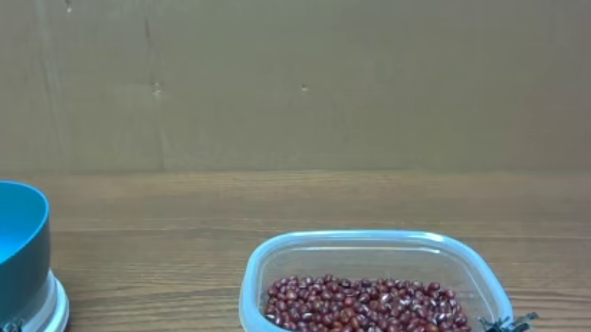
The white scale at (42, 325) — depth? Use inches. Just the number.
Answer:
12.5
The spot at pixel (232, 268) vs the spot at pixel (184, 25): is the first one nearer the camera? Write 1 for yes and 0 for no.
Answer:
1
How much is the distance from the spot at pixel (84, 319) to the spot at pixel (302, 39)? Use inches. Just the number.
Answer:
15.6
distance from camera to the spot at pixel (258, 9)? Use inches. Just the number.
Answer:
22.2
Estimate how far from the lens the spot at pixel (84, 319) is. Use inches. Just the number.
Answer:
14.3
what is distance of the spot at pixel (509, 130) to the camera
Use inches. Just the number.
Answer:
24.6
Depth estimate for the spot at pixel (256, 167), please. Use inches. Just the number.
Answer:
25.3
